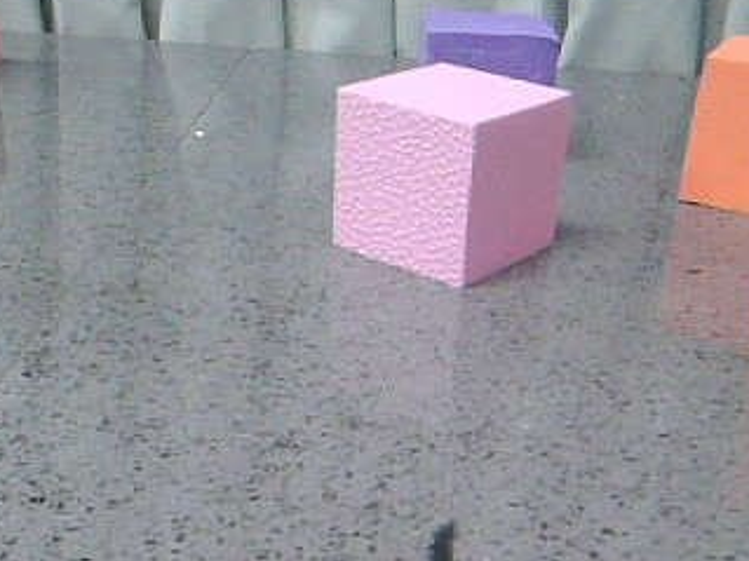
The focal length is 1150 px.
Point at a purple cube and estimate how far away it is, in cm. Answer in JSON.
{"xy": [515, 45], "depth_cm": 51.2}
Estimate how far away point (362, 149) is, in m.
0.409
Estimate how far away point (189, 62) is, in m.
0.689
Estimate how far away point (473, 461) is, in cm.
30.2
